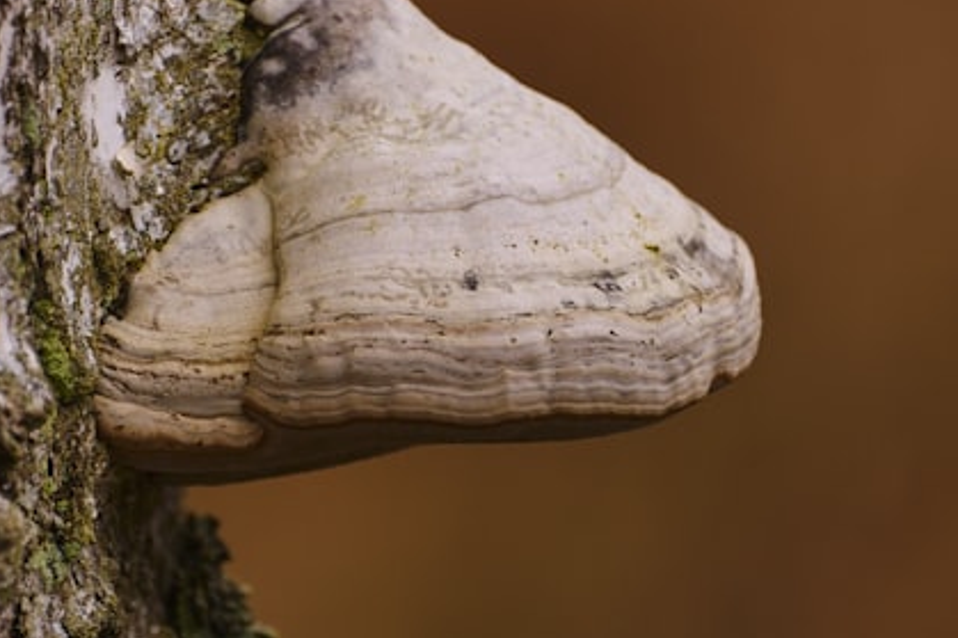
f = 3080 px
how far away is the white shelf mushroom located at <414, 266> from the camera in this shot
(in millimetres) Looks like 542 mm.
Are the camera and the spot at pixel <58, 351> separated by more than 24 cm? yes
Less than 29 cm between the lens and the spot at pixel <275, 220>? no
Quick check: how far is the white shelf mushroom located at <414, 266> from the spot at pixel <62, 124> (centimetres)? Around 6.8 cm, point to point.
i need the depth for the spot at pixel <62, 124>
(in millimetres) Somewhere near 549 mm.
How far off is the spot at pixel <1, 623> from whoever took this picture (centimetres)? Depth: 53.9 cm.
